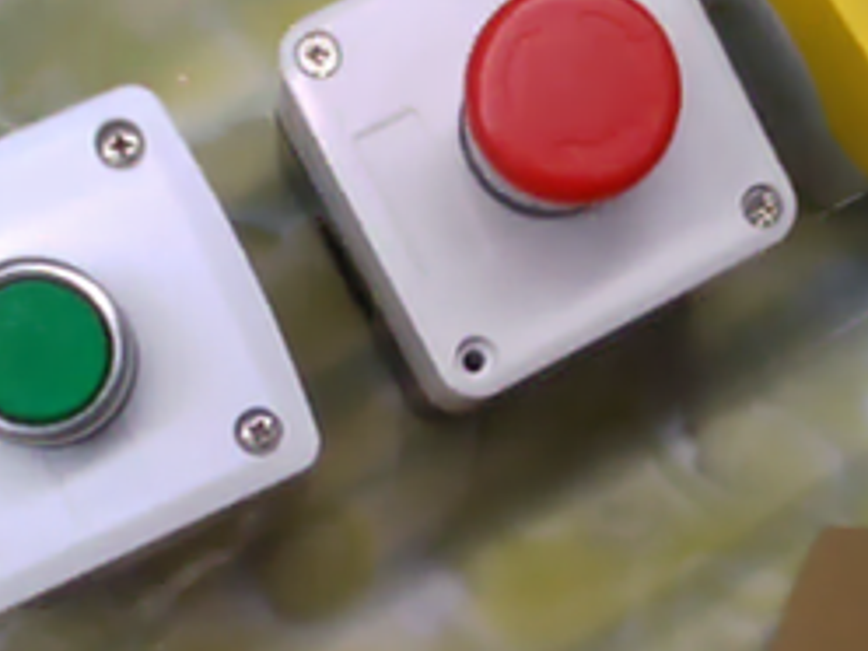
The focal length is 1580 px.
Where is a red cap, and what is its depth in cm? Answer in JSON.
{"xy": [575, 64], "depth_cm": 24.6}
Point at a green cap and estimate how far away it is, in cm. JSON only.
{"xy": [29, 330], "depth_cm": 24.6}
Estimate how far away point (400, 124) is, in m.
0.27
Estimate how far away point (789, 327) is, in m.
0.35
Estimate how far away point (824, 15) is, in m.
0.29
